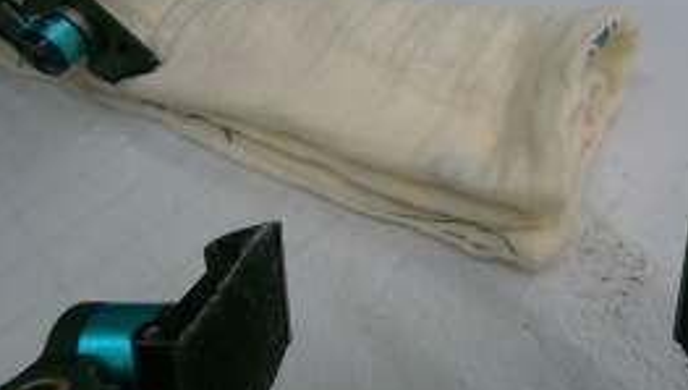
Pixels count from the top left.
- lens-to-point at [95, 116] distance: 21.8 centimetres
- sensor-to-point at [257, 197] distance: 17.8 centimetres
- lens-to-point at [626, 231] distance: 14.2 centimetres
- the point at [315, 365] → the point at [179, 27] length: 12.9 centimetres
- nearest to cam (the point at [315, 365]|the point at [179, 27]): the point at [315, 365]
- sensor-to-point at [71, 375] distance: 6.6 centimetres
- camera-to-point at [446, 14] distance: 17.9 centimetres
